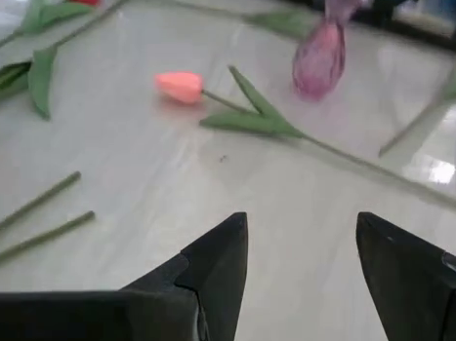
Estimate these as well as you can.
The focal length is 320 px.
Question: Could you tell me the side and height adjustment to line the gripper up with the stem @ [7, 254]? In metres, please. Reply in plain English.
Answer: Aiming the tool tip at the stem @ [7, 254] without moving forward requires 0.172 meters to the left and 0.056 meters down.

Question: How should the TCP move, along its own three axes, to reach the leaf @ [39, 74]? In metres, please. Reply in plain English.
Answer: The fingertips will meet the leaf @ [39, 74] after a gripper-frame move of 0.225 meters to the left, 0.043 meters up and 0.202 meters forward.

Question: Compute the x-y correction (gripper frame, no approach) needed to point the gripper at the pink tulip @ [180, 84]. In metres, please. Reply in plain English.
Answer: In the gripper frame, pointing the fingers straight at the pink tulip @ [180, 84] calls for a shift of 0.101 meters to the left and 0.033 meters up.

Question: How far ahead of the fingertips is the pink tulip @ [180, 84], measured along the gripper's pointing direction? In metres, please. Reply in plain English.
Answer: The pink tulip @ [180, 84] lies ahead of the gripper tips, along the gripper axis, by 0.217 meters.

